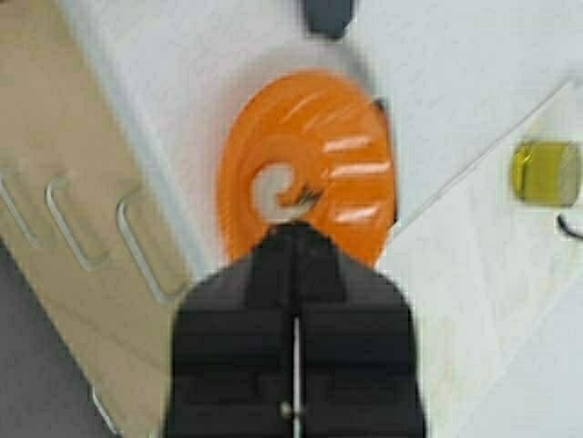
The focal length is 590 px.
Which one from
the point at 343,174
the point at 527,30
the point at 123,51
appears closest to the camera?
the point at 123,51

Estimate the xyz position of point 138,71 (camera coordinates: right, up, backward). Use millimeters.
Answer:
(-110, 81, -356)

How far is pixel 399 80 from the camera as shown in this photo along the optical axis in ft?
1.78

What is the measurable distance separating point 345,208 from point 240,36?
161 millimetres

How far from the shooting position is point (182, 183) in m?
0.39

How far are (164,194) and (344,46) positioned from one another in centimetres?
20.2

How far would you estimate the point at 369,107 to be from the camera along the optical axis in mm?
466

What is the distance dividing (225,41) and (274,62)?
46mm

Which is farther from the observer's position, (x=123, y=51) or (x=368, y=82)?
(x=368, y=82)

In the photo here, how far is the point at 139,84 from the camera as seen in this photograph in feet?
1.17

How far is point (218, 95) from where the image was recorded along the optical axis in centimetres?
40.1

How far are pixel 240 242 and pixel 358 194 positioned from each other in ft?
0.37

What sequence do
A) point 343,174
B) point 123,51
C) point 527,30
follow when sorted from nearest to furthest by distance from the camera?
1. point 123,51
2. point 343,174
3. point 527,30

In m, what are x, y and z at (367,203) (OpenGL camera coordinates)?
(0.040, 0.000, -0.481)

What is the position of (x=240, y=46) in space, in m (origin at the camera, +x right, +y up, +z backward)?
(-0.054, 0.110, -0.410)

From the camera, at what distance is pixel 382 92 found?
1.728ft

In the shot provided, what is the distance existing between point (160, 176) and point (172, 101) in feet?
0.16

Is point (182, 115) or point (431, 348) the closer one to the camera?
point (182, 115)

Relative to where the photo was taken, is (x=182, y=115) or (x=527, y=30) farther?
(x=527, y=30)

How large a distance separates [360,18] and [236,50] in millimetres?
136

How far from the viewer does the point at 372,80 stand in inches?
20.25

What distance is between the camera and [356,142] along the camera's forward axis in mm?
470

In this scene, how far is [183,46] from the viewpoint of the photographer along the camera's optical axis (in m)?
0.38
